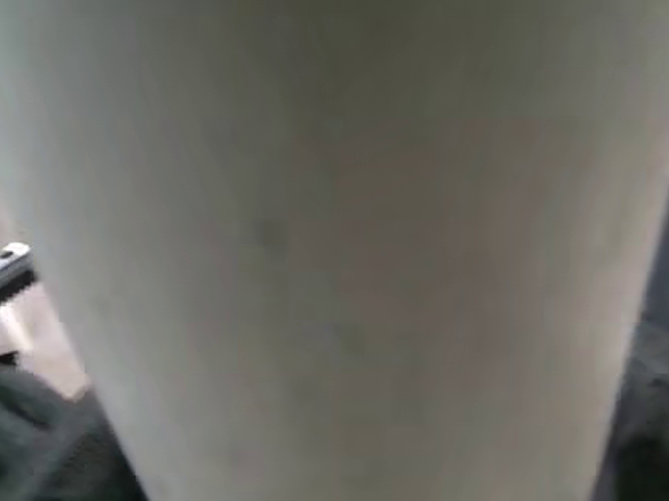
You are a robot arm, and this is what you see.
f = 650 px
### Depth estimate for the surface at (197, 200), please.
4.4 centimeters

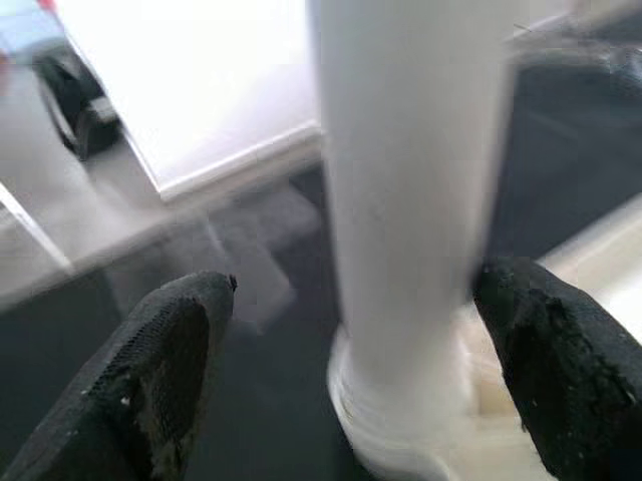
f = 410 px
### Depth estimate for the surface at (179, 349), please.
7.2 centimeters

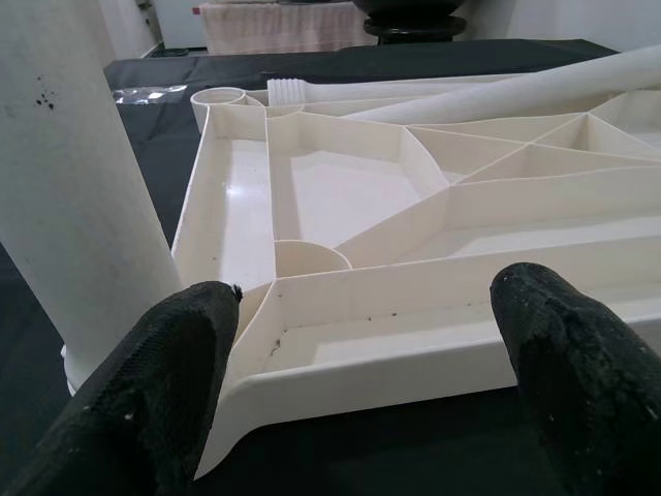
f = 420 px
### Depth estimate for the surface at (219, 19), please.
99.8 centimeters

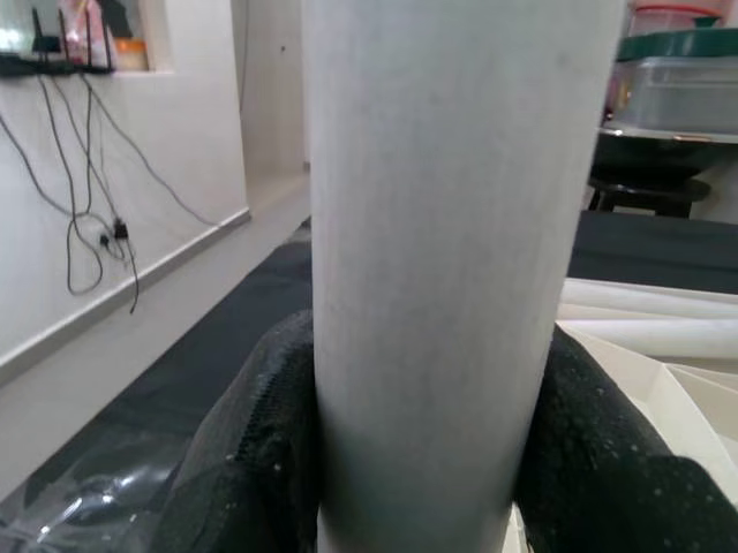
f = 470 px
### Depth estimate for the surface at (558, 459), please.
6.3 centimeters

